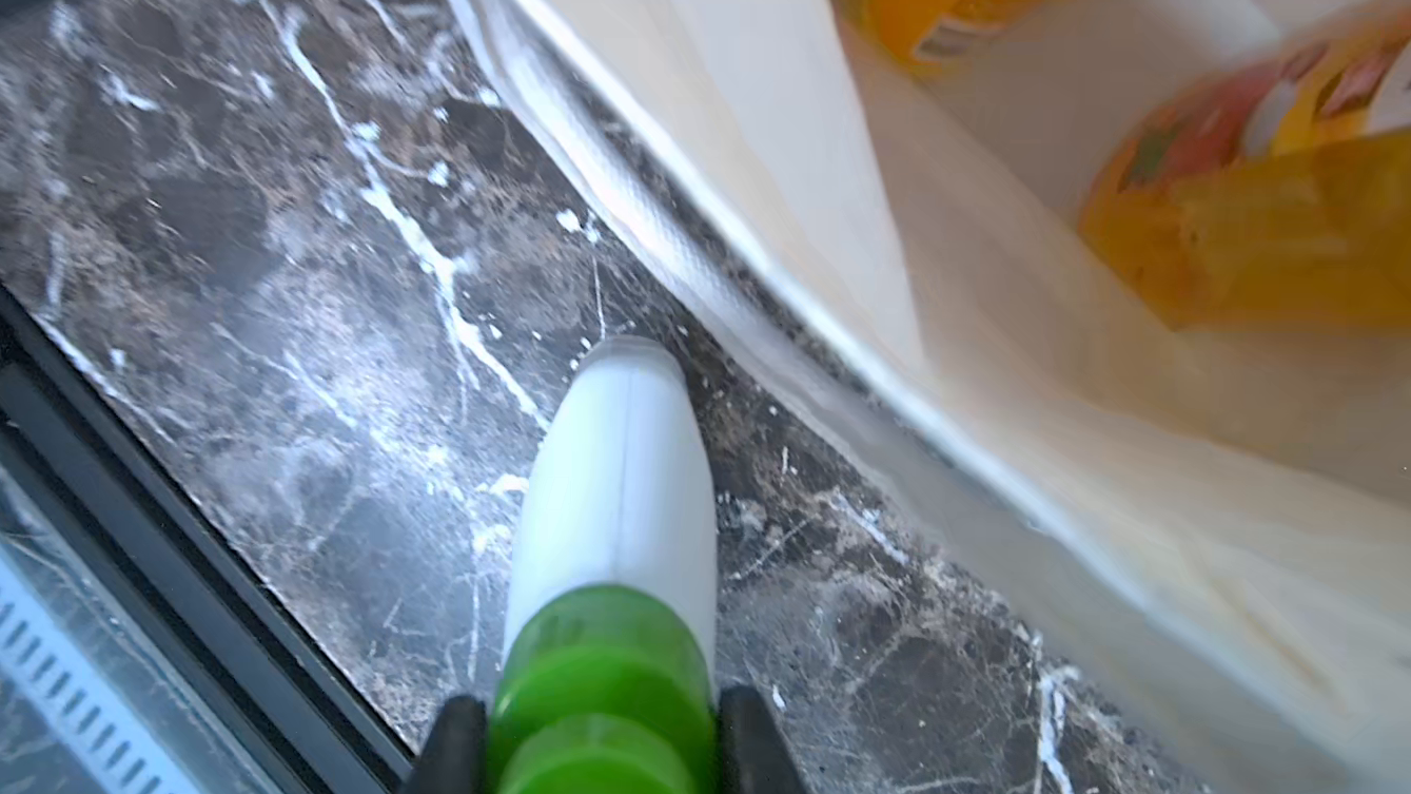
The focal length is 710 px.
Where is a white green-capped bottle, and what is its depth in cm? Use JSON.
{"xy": [601, 743], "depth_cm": 7.5}
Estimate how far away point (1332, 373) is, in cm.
21.3
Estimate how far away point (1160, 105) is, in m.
0.28
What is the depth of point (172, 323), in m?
0.34
